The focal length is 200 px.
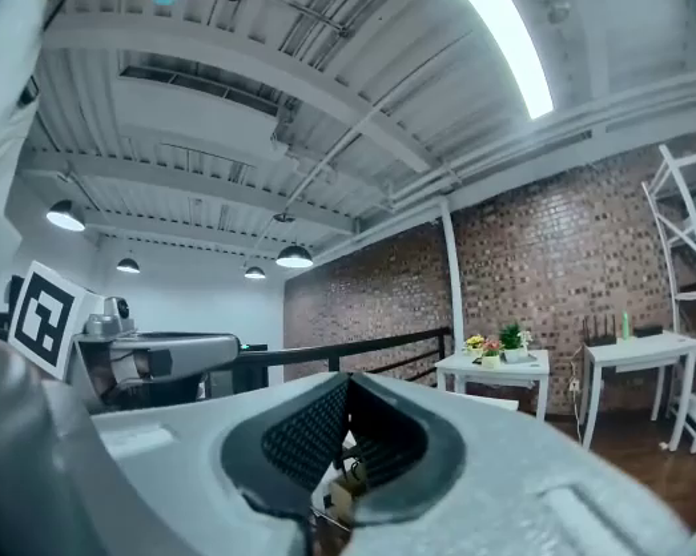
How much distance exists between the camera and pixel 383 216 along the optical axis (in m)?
3.25

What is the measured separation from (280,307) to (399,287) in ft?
14.21

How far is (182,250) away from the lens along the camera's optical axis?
14.567 feet

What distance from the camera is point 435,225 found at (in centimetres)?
241.5

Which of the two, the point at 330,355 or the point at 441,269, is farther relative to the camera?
the point at 441,269

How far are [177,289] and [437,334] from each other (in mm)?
5805

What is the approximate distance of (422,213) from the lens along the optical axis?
8.408 feet

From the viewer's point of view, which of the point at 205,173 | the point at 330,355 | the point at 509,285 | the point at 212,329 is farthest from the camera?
the point at 212,329

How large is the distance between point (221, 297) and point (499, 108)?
6521 millimetres

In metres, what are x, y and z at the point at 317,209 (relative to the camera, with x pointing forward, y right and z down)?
(3.159, -0.506, -1.125)

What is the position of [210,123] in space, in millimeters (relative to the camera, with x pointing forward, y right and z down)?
(1189, -1126, -1251)

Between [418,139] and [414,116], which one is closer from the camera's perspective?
[414,116]

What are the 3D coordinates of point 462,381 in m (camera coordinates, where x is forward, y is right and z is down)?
(1.754, 1.165, 1.066)

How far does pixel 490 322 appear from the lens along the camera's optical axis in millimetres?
1790

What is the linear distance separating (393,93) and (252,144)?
125.6 centimetres

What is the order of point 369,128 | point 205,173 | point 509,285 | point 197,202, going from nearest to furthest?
1. point 369,128
2. point 509,285
3. point 205,173
4. point 197,202

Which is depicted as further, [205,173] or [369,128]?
[205,173]

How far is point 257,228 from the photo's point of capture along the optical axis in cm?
391.7

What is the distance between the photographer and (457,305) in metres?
1.98

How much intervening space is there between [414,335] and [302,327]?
3871 millimetres

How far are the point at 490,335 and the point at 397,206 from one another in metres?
1.91

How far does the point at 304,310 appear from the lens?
201.03 inches

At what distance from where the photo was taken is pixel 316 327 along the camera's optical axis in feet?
14.85
